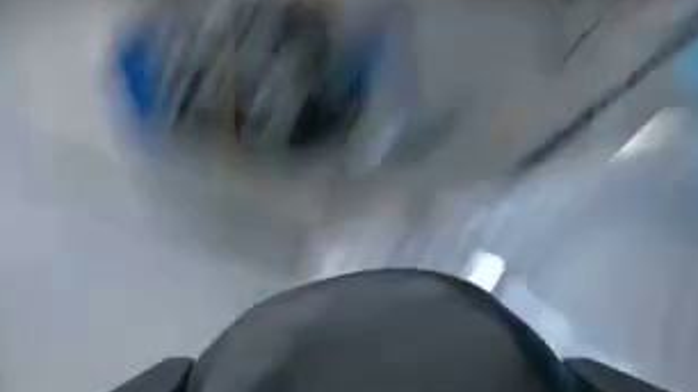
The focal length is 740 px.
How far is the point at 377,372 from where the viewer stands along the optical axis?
0.261 feet

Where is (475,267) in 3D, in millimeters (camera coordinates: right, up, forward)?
(54, -32, 320)

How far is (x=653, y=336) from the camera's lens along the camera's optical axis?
261 mm

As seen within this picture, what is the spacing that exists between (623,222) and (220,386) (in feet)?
0.917

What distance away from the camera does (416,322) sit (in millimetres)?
85

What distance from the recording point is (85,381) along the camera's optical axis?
6.099 ft

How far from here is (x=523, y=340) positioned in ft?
0.290

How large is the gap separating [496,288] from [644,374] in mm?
74

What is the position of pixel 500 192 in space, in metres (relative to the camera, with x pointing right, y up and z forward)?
(0.075, 0.001, 0.373)

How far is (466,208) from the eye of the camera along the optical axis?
1.200 ft

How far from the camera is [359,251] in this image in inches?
13.75

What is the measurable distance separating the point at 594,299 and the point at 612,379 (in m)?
0.199

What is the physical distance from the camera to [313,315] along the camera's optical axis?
3.41 inches

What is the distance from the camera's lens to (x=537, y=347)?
0.295 ft

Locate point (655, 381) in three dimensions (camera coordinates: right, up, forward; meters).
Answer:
(0.100, -0.061, 0.241)
